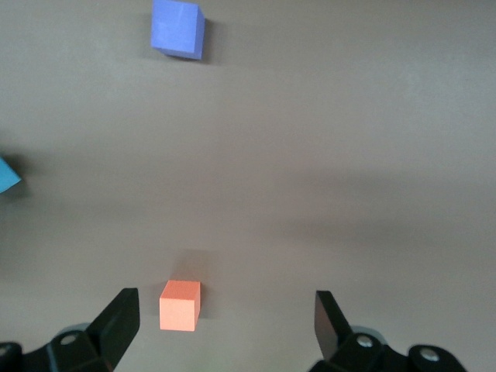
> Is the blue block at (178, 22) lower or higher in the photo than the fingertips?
higher
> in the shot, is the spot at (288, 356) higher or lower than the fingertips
lower
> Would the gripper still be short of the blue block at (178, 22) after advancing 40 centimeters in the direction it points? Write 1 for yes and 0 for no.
0
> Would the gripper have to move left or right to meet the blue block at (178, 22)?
left
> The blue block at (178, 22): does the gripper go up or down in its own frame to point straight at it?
up
